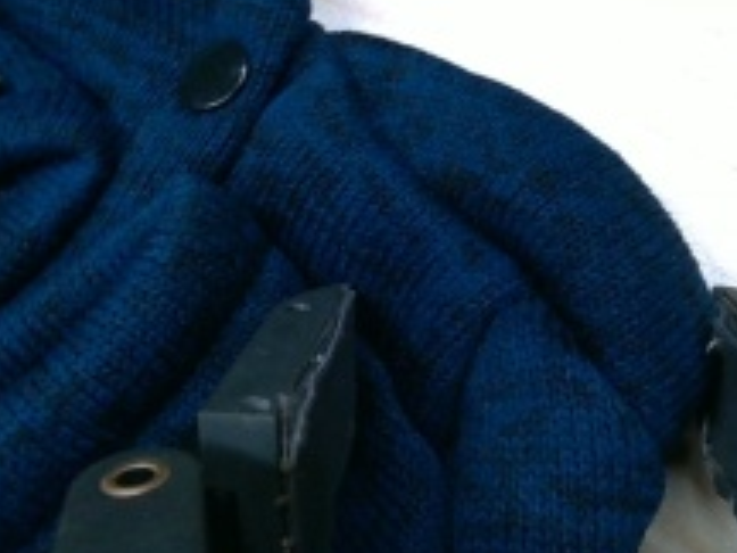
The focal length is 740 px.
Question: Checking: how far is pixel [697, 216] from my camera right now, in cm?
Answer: 11.6 centimetres

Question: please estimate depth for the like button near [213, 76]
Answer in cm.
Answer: 10.0 centimetres

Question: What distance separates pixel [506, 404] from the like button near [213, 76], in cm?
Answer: 5.7 centimetres

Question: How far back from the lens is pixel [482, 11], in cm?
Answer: 13.8 centimetres

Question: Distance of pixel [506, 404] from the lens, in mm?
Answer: 80 millimetres

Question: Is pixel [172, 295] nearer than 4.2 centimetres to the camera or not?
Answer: no

